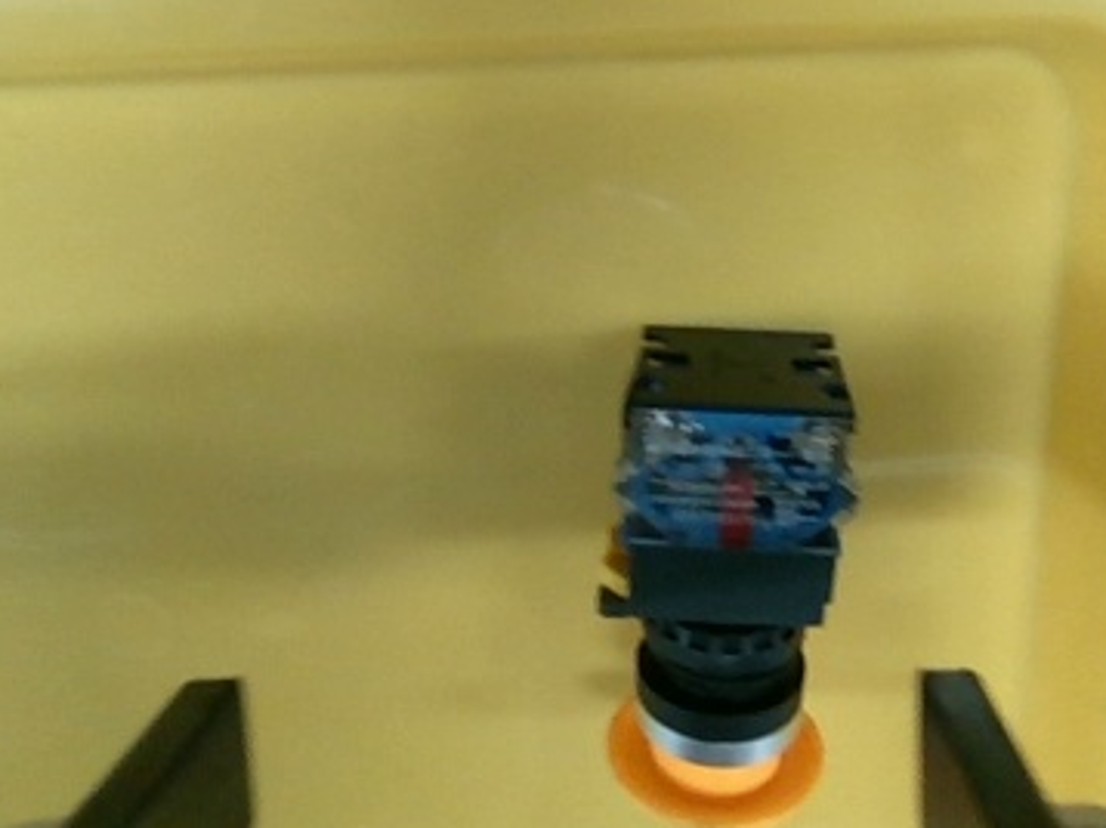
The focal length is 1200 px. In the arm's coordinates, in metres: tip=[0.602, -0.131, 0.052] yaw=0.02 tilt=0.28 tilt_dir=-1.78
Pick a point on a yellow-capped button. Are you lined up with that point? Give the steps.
Yellow-capped button: pixel (724, 570)
Going straight down, the gripper lands at: (605, 563)
Offset right in the picture: about 0.019 m
Offset up in the picture: about 0.005 m
Picture right, in the arm's axes = (cos(yaw), sin(yaw)) = (cos(0.02), sin(0.02)) = (1.000, 0.020)
Picture up, in the arm's axes = (-sin(yaw), cos(yaw)) = (-0.020, 1.000)
Move = offset right * picture right + offset up * picture up = 0.019 * (1.000, 0.020) + 0.005 * (-0.020, 1.000) = (0.019, 0.005) m
New position = tip + move = (0.602, -0.131) + (0.019, 0.005) = (0.621, -0.126) m
Length of the move = sqrt(0.019^2 + 0.005^2) = 0.01965 m
Lined up (within 0.02 m)? 0.01965 < 0.02, so yes
